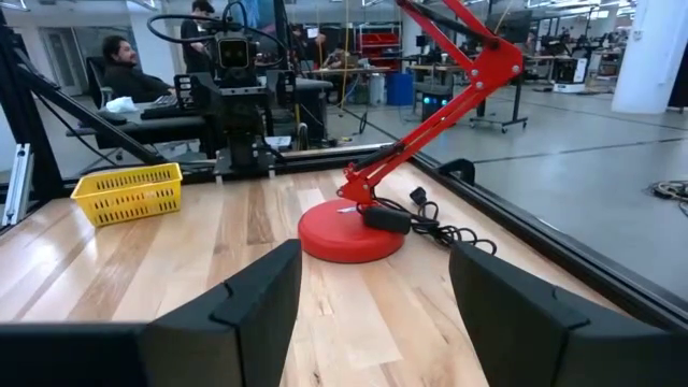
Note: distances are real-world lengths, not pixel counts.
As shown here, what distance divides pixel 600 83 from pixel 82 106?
6.033 metres

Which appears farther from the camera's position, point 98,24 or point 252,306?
point 98,24

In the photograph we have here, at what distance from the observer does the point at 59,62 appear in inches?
146.97

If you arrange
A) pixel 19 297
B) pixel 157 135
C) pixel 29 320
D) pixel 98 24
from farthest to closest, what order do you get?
pixel 98 24 > pixel 157 135 > pixel 19 297 > pixel 29 320

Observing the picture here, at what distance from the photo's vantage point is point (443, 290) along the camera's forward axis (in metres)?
0.373

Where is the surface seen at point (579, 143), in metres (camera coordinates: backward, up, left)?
(-3.679, 0.554, -2.502)

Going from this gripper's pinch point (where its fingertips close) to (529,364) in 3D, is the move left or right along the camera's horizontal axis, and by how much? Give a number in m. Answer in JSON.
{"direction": "right", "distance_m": 0.026}

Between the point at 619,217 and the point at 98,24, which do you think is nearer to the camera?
the point at 619,217

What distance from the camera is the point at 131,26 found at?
3766mm

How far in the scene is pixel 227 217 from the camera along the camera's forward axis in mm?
561

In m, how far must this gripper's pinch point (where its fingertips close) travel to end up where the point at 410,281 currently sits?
0.299

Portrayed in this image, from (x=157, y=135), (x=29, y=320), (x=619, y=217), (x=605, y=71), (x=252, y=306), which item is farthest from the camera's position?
(x=605, y=71)

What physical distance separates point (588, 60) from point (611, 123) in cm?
104.3

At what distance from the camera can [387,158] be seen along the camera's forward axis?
435 mm

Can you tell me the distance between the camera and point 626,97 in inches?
160.08

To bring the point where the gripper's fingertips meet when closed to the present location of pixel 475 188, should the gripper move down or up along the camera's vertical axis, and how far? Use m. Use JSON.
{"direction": "up", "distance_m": 0.030}

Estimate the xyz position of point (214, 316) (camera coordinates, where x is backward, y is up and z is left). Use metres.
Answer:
(-0.061, -0.021, 0.023)

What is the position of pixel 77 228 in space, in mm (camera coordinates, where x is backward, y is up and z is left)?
(-540, -51, 416)

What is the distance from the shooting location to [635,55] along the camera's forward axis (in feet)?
12.710

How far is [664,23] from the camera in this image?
3653 millimetres

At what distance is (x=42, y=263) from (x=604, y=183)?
3.354 metres

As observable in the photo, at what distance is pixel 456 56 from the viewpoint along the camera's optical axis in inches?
14.44

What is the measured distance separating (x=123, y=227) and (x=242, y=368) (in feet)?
1.899

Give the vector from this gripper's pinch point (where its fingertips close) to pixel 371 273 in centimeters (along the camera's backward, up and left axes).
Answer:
(-29.7, -7.2, -2.1)

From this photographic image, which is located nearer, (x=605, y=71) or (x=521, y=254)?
(x=521, y=254)

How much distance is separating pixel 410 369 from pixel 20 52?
0.767 m

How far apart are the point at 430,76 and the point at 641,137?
250.7 centimetres
